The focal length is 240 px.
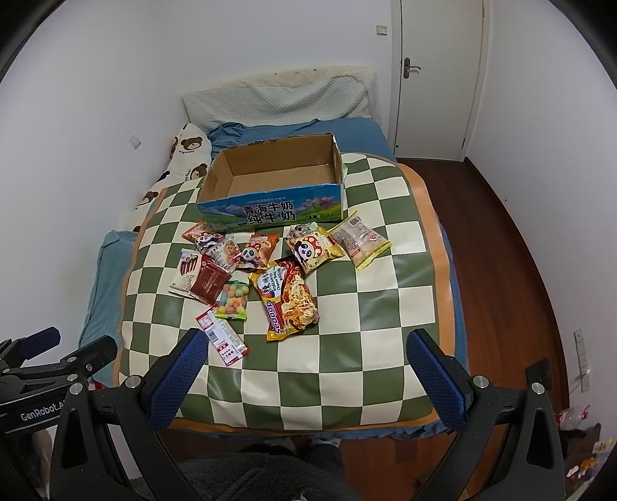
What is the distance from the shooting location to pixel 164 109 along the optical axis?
1.194m

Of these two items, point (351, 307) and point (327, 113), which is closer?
point (351, 307)

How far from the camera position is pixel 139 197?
1.101 m

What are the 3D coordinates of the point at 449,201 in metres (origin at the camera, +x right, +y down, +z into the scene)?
(1.188, -0.495, 1.675)

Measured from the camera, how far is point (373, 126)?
1.529 metres

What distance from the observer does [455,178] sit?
1852mm

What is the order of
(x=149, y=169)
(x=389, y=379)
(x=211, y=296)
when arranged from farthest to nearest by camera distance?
(x=149, y=169), (x=211, y=296), (x=389, y=379)

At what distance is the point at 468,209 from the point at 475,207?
0.095 m

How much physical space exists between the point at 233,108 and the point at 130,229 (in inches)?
50.43

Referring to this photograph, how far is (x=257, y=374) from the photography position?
434mm

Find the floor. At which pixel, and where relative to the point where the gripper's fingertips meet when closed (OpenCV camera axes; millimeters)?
[501,247], offset (1518, -147, 1260)

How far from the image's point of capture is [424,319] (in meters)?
0.425

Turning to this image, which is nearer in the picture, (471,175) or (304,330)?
(304,330)

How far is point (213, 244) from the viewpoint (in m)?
0.566

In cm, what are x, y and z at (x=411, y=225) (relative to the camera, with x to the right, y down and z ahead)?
(24.1, -8.3, 50.5)

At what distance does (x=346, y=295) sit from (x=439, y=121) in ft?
7.220

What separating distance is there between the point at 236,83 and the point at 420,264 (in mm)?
1882

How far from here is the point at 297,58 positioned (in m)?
1.314
